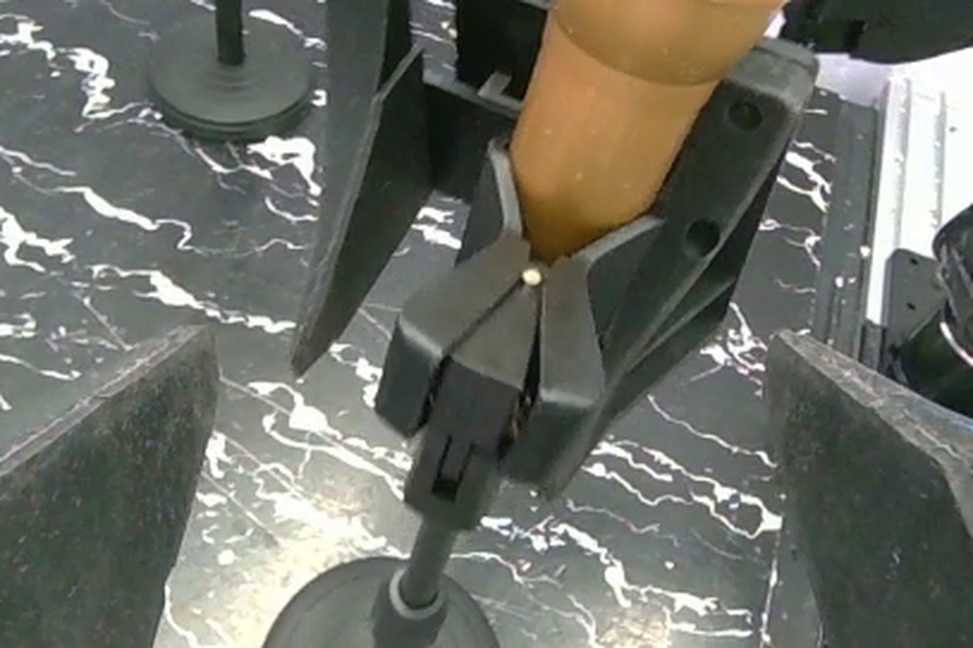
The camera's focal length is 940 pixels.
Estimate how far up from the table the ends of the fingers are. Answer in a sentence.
The fingertips are 0.326 m off the table.
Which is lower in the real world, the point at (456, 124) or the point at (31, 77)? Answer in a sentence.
The one that's lower is the point at (31, 77).
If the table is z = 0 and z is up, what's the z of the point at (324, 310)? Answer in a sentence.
Measured up from the table, the point at (324, 310) is at 0.226 m.
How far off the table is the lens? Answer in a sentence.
The lens's height over the table is 0.452 m.
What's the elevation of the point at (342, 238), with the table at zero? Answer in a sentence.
The point at (342, 238) is 0.245 m above the table.
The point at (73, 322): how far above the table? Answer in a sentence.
The point at (73, 322) is 0.000 m above the table.
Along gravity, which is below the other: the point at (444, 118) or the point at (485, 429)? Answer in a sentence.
The one that's lower is the point at (444, 118).
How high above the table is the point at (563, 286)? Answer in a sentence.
Measured up from the table, the point at (563, 286) is at 0.303 m.
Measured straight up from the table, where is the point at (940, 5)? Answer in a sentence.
Measured up from the table, the point at (940, 5) is at 0.302 m.
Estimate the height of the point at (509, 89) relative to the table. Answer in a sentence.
Relative to the table, the height of the point at (509, 89) is 0.272 m.
